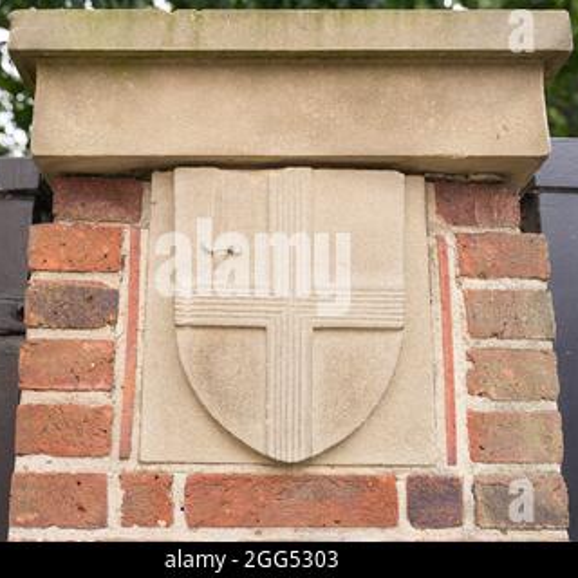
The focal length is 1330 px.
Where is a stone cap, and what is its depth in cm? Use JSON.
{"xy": [286, 37], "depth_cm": 148.2}
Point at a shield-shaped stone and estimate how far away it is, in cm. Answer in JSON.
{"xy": [289, 298], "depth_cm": 145.2}
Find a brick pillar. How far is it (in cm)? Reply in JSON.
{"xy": [282, 497], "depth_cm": 143.7}
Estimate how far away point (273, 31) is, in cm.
148.3
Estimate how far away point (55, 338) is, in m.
1.48
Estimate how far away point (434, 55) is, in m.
1.49
